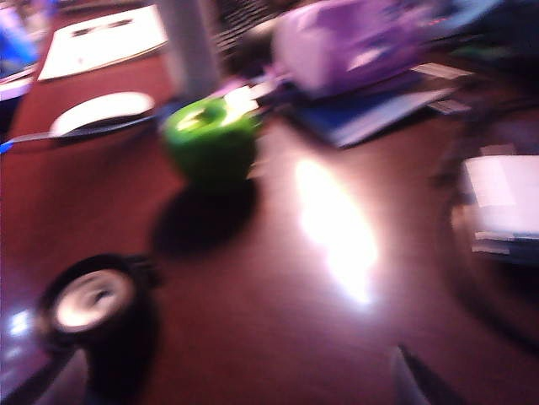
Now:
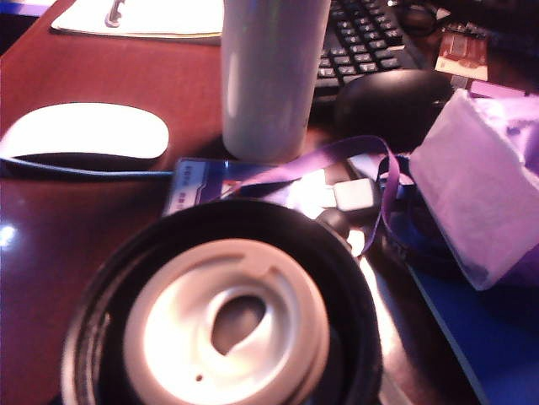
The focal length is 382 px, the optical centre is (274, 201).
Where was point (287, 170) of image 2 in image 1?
[216, 93]
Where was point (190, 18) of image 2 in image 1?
[130, 46]
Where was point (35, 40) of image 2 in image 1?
[35, 89]
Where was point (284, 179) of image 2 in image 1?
[217, 97]
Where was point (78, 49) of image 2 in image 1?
[66, 85]
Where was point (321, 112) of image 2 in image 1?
[229, 64]
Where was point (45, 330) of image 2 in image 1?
[121, 182]
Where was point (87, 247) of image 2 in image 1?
[125, 154]
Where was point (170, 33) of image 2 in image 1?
[121, 58]
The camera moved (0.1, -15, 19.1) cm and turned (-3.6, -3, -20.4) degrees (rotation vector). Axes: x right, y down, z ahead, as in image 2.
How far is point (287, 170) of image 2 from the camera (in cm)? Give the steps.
In image 1: (216, 93)
Lens distortion: small
Corrected for the turn = (216, 93) rotated by (3.6, 3, 20.4) degrees = (281, 57)
Shift in y = 57 − 170 = -113 px
Pixels from centre = 57 − 201 = -144 px
Depth = (focal length × move down − pixels from centre × move ahead) / shift = (382 × (-15) − (-144) × 19.1) / (-113) = (-5730 − (-2750.4)) / (-113) = -2979.6 / (-113) = 26.4 cm
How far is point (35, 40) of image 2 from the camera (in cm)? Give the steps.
In image 1: (35, 89)
Lens distortion: small
Corrected for the turn = (35, 89) rotated by (3.6, 3, 20.4) degrees = (113, -7)
Shift in x = 113 − 35 = 78 px
Pixels from centre = 113 − 274 = -161 px
Depth = (focal length × move right − pixels from centre × move ahead) / shift = (382 × 0.1 − (-161) × 19.1) / 78 = (38.2 − (-3075.1)) / 78 = 3113.3 / 78 = 39.9 cm
